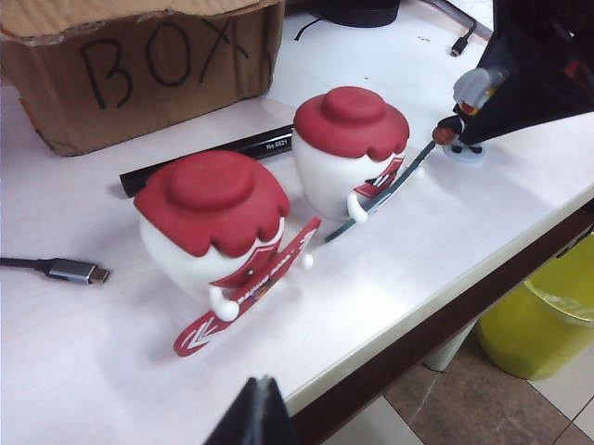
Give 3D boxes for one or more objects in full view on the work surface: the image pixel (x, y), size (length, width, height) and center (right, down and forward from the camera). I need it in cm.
- small penguin figurine: [211, 221]; [5.7, 5.3, 7.2]; [-3.7, 1.1, 19.9] cm

